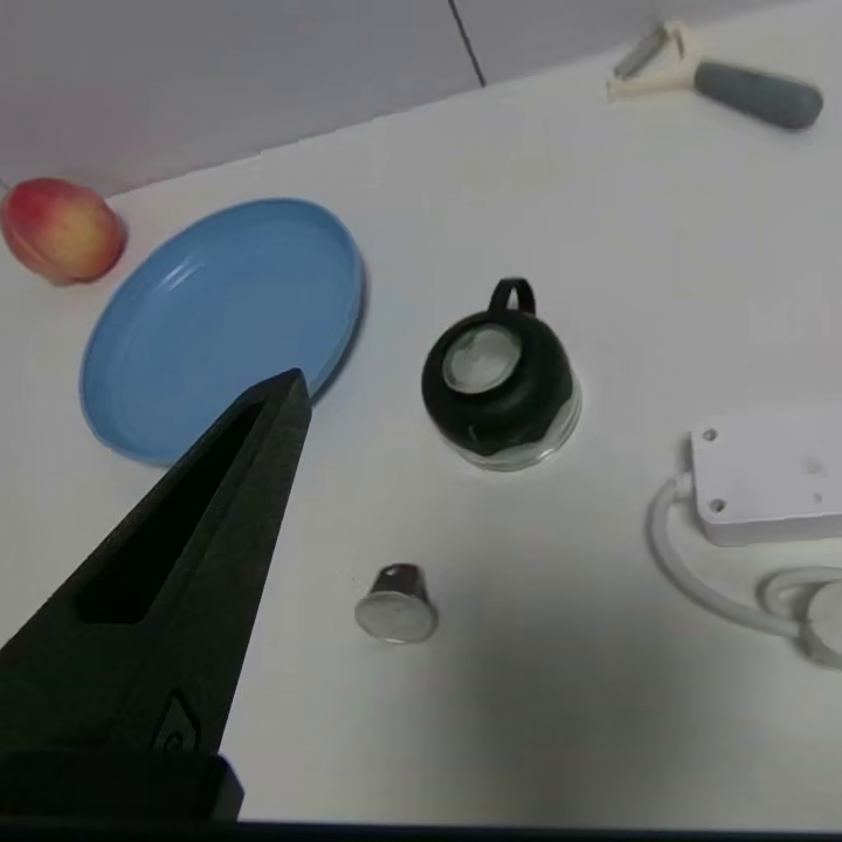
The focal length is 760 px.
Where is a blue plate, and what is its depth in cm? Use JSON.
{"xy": [225, 322], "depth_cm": 50.7}
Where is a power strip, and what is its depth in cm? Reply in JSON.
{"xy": [826, 474], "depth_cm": 30.5}
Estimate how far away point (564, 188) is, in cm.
47.9
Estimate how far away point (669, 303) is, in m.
0.412
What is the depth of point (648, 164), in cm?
46.7
